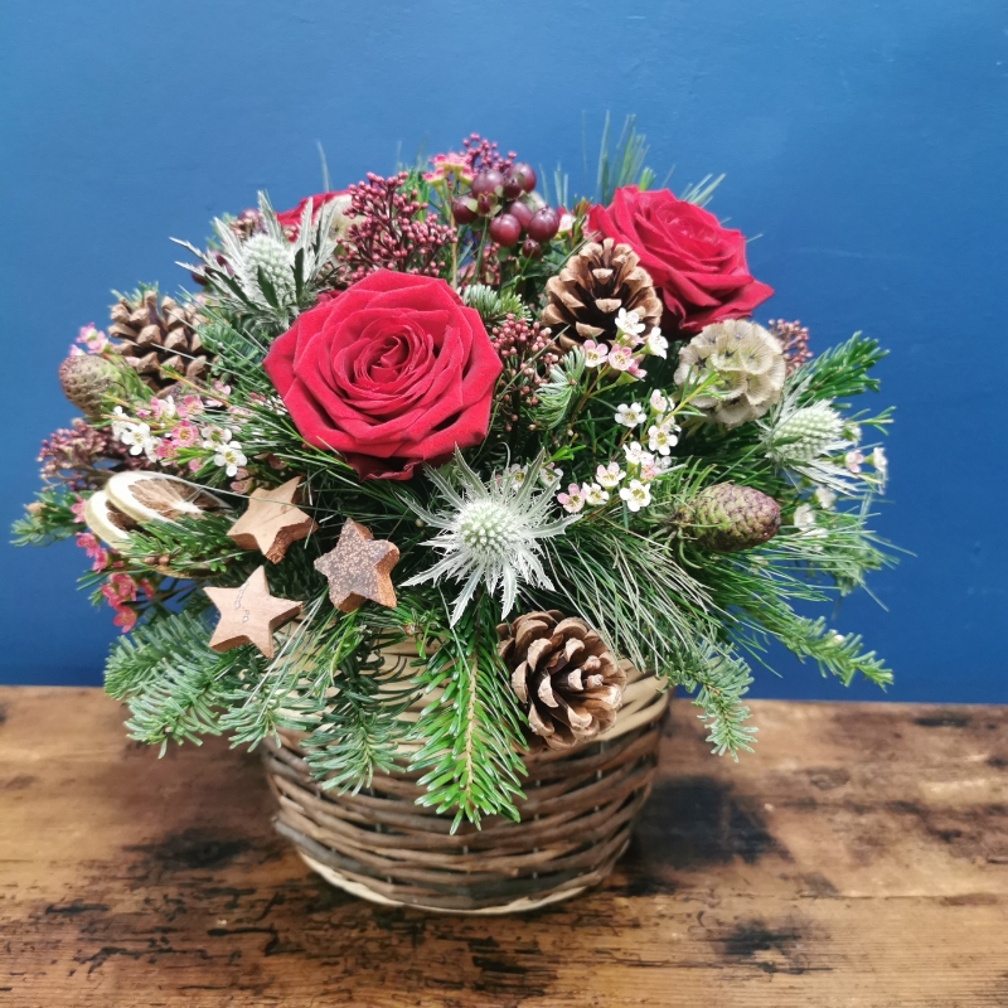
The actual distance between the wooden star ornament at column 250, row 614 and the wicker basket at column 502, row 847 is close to 15.8cm.
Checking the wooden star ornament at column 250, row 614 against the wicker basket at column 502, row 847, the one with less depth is the wooden star ornament.
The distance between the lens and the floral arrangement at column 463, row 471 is 39.6cm.
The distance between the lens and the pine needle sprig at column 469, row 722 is 37.6cm.
